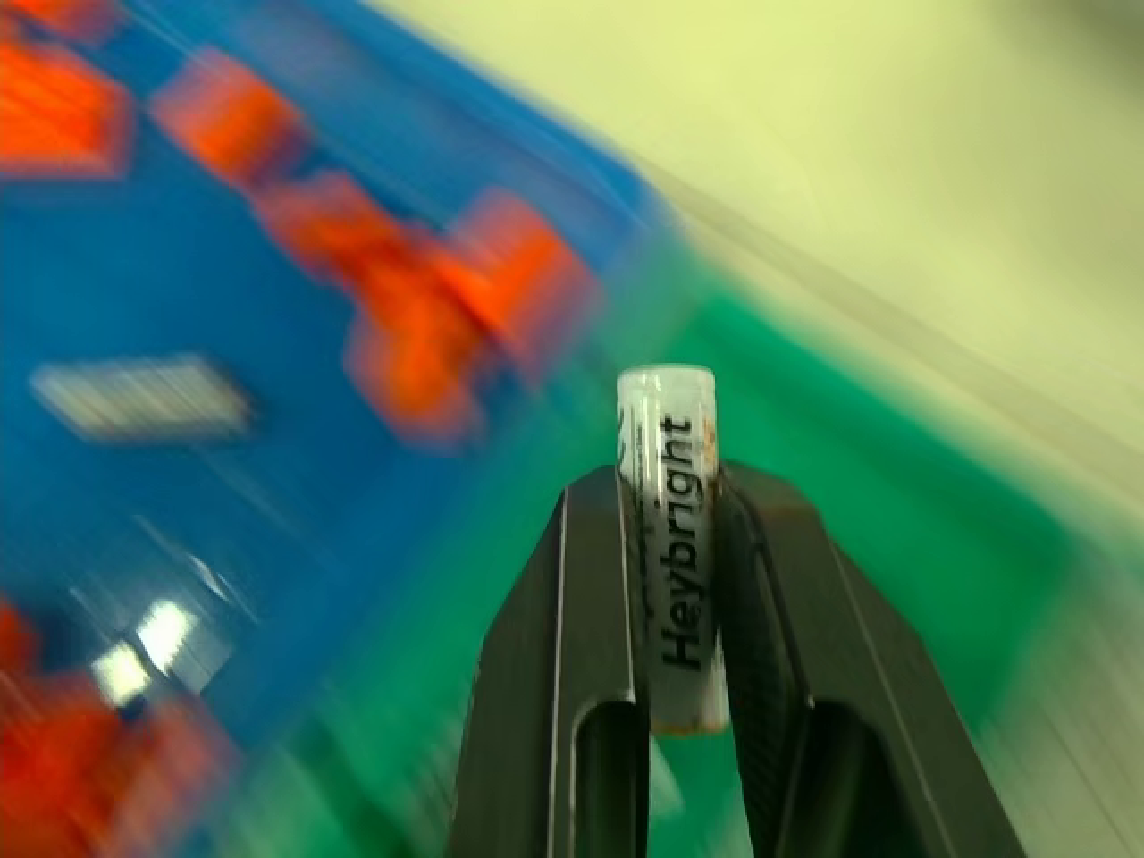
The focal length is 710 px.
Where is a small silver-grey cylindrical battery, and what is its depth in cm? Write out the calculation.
Position in the image: (669, 429)
Edges: (665, 365), (677, 731)
Size in the image = √((677 - 665)² + (731 - 365)²) = 366 px
Actual size ≈ 4.5 cm
Distance from the camera = focal length × actual size / size in the image = 710 × 4.5 / 366 = 8.7 cm
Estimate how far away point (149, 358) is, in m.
0.201
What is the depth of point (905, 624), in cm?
6.4
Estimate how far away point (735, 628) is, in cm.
7.6
